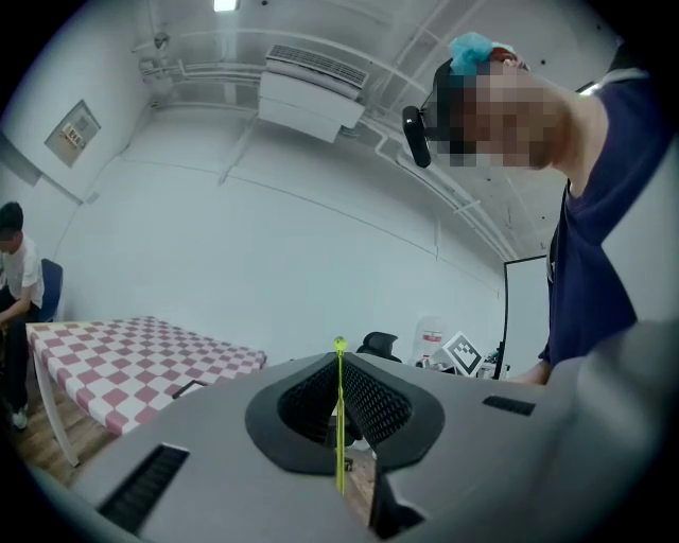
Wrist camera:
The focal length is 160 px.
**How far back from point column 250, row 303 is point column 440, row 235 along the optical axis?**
87 centimetres

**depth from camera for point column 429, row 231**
193 centimetres

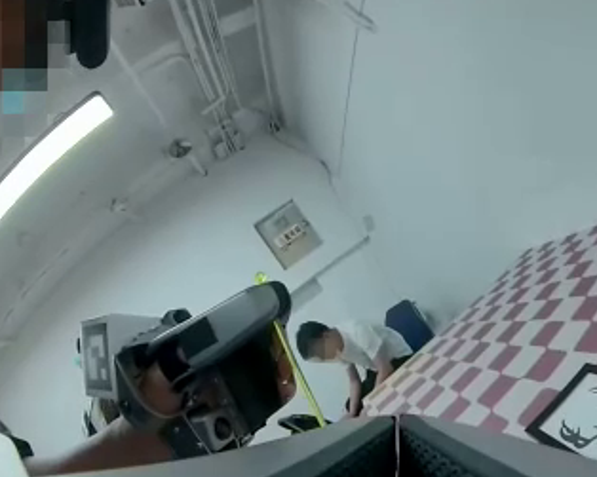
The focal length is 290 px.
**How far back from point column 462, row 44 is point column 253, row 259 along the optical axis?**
208 centimetres

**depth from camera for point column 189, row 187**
314 centimetres

